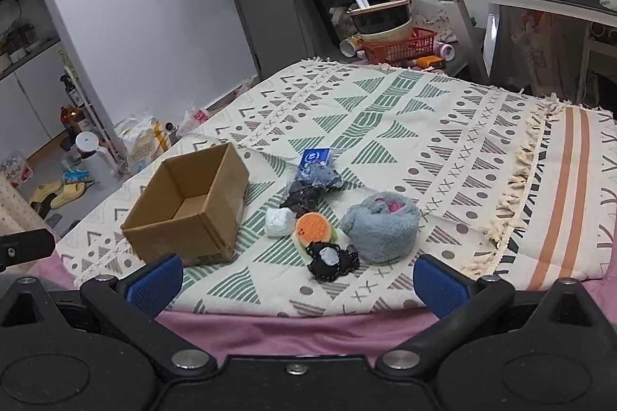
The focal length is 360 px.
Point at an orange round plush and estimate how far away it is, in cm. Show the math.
Position in the image: (311, 226)
Endpoints: (295, 231), (331, 225)
Size in the image = √((331 − 295)² + (231 − 225)²) = 36 px
Real size ≈ 5.0 cm
Distance = focal length × real size / size in the image = 360 × 5.0 / 36 = 50.0 cm
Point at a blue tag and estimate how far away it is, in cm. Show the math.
Position in the image: (314, 155)
Endpoints: (301, 160), (330, 154)
Size in the image = √((330 − 301)² + (160 − 154)²) = 30 px
Real size ≈ 5.0 cm
Distance = focal length × real size / size in the image = 360 × 5.0 / 30 = 60.0 cm
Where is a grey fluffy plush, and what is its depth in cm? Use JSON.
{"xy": [381, 235], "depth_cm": 41.7}
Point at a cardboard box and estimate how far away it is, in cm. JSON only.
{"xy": [178, 207], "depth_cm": 66.8}
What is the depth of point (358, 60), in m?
1.009
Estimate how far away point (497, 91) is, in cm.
67.8
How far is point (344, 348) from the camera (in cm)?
37.2
